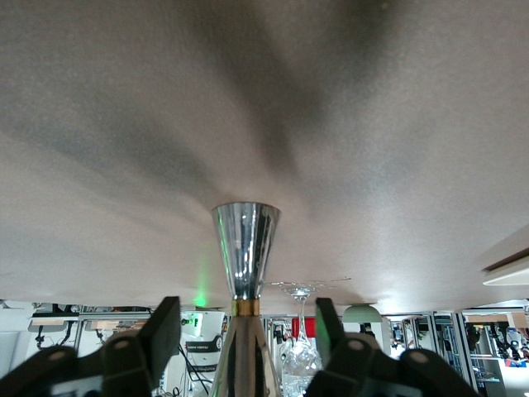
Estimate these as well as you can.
The jigger within 3 centimetres of the fingers' ends? (Y/N) N
